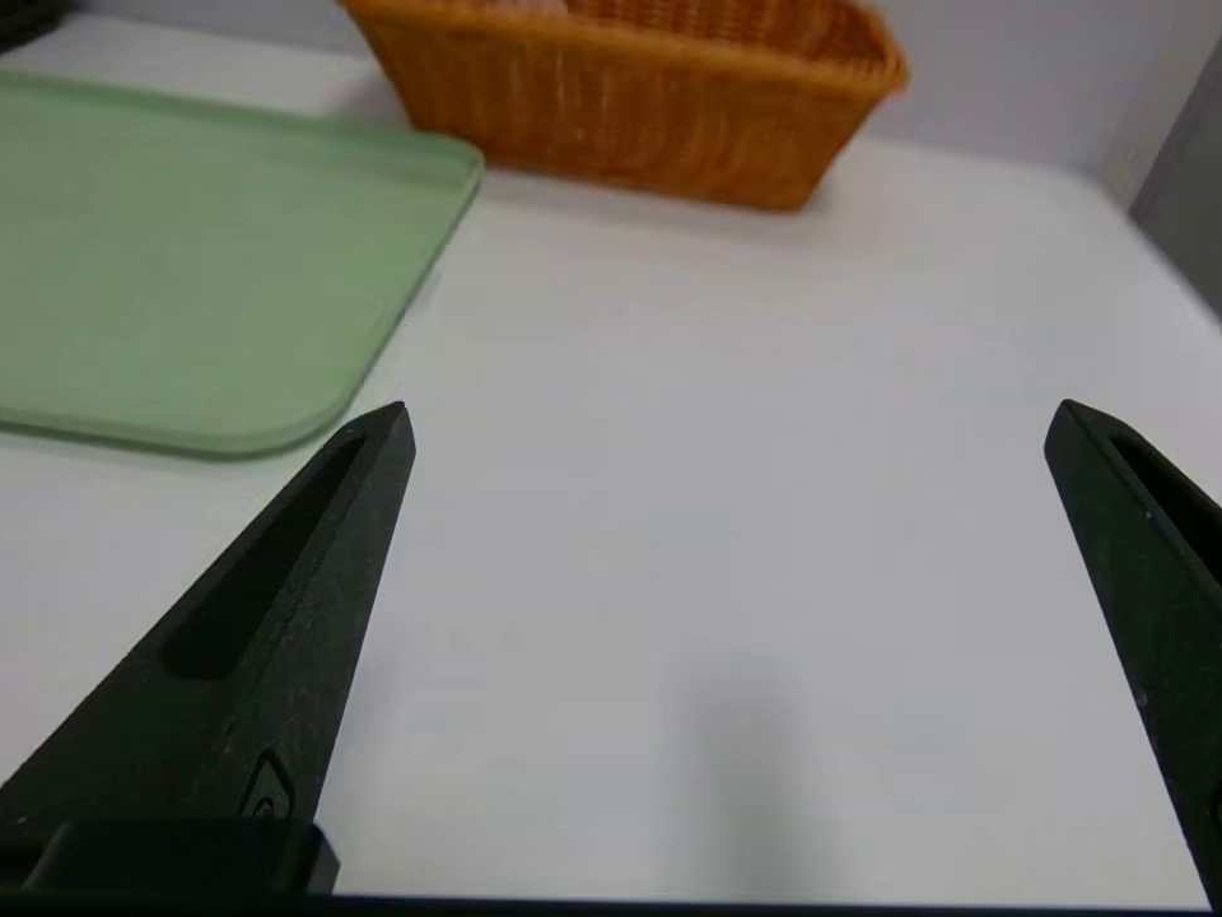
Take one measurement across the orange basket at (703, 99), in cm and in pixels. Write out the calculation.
True size ≈ 24.5 cm
Edges: (404, 105), (875, 105)
Size in the image = 875 - 404 = 471 px
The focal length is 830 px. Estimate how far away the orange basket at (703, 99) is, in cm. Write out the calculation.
Distance = focal length * true size / size in the image = 830 * 24.5 / 471 = 43.2 cm
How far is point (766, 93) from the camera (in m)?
0.402
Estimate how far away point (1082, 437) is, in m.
0.107
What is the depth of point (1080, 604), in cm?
26.8
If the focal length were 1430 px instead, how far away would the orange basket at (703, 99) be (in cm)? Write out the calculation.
Distance = focal length * true size / size in the image = 1430 * 24.5 / 471 = 74.4 cm
